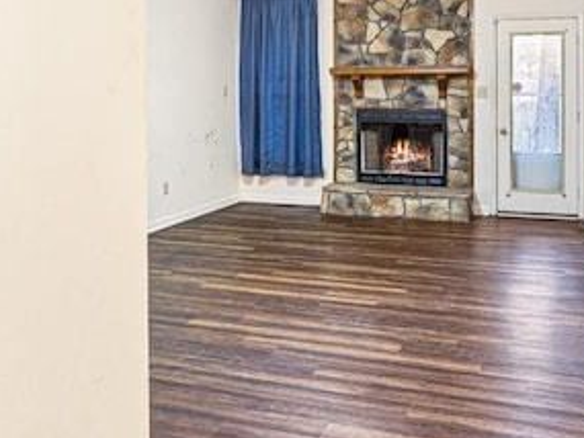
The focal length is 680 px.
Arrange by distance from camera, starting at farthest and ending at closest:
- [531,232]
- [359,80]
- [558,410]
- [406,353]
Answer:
[359,80], [531,232], [406,353], [558,410]

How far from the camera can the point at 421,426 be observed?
2.53 m

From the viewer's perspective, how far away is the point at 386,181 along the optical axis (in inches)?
288

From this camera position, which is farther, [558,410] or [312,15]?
[312,15]

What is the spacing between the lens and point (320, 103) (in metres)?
7.33

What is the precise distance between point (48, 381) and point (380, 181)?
21.3 ft

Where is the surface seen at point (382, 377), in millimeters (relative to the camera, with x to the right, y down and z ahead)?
(382, 655, 2957)

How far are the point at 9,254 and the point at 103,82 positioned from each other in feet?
1.00

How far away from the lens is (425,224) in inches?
252

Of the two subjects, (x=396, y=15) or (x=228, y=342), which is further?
(x=396, y=15)

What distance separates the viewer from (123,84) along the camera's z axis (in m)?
1.11

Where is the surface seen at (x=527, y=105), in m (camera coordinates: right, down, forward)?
(2.33, -1.13, 6.58)

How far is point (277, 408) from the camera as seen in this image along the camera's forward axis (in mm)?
2719

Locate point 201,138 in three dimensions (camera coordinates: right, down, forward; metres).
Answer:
(-0.91, -0.84, 6.96)

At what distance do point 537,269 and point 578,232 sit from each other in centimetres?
148

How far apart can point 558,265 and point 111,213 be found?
4.24m

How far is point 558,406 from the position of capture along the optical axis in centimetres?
265

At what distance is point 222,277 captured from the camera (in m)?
4.62

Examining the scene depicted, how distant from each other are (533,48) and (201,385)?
16.6 ft

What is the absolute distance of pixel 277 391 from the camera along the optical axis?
112 inches

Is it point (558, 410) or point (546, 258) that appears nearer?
point (558, 410)

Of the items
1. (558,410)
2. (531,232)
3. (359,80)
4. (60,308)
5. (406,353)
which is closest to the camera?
(60,308)

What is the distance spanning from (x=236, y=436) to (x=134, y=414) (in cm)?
136
